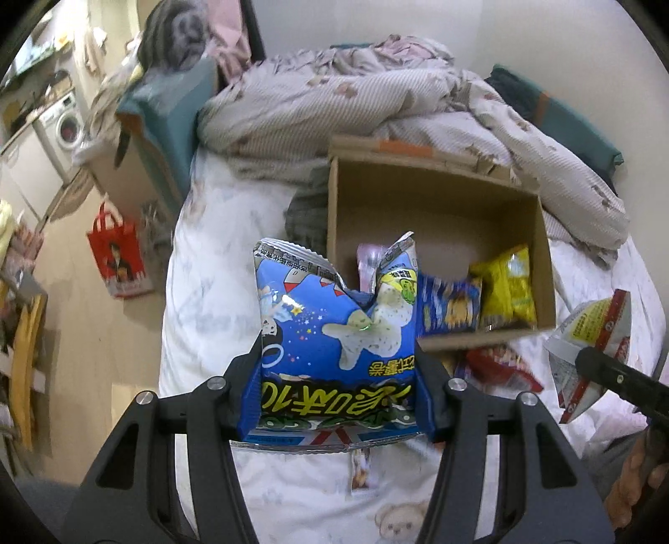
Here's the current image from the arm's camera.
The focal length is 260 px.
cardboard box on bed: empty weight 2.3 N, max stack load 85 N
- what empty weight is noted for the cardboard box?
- 2.3 N
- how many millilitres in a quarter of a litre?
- 250 ml
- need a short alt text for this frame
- Gripper holding a snack bag over a bed
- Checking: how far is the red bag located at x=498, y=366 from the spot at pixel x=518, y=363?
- 2.9 cm
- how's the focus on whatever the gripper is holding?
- It's sharp enough to make out the printed artwork.
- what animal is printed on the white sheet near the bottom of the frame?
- a teddy bear
